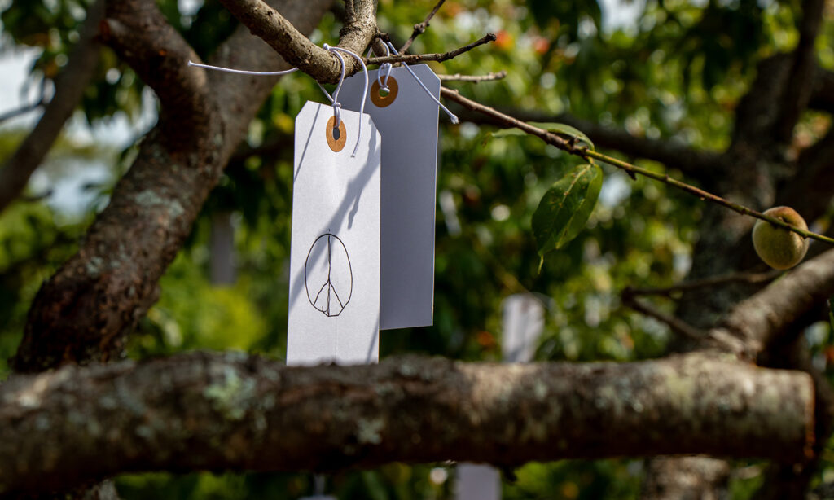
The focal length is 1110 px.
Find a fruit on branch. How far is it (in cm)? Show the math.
Pixel: (780, 239)
Edge pixels: (779, 207), (780, 269)
Size in the image = √((780 - 779)² + (269 - 207)²) = 62 px
True size ≈ 4.0 cm
Distance from the camera = focal length · true size / size in the image = 1110 · 4.0 / 62 = 71.6 cm
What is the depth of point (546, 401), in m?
0.531
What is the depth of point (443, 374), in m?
0.532
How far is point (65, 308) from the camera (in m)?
0.735
